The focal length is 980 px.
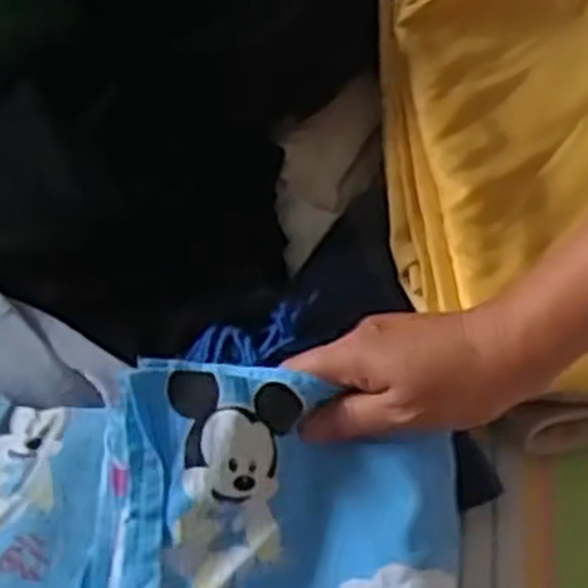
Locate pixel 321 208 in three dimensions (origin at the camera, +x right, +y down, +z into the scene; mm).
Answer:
(20, -65, 741)

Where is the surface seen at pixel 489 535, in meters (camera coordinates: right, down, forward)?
(0.121, 0.151, 0.632)

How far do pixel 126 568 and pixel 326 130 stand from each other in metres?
0.398

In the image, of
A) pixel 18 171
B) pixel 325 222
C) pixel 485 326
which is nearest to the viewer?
pixel 485 326

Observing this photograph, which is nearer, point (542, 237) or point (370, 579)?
point (370, 579)

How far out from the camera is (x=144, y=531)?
48.2 cm

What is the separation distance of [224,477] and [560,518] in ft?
0.966

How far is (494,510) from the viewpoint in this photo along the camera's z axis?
64.0 centimetres

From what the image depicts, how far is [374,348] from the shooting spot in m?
0.489

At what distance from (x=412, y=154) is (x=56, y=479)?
34.6 centimetres

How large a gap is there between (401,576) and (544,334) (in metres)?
0.132

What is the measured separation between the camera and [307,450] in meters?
0.507

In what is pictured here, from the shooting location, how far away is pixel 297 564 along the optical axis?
0.487m

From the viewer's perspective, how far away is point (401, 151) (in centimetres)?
73.6

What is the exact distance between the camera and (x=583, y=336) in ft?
1.485

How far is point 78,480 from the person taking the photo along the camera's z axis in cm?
56.1

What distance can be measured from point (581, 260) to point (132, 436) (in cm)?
22.8

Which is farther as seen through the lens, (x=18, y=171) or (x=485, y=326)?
(x=18, y=171)

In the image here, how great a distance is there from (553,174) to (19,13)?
0.388m

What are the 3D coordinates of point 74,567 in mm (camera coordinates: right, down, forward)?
(-120, 149, 538)

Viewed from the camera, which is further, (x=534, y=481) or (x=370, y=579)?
(x=534, y=481)

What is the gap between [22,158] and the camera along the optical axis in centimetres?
62.4

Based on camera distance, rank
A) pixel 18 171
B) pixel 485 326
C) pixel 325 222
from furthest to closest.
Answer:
1. pixel 325 222
2. pixel 18 171
3. pixel 485 326
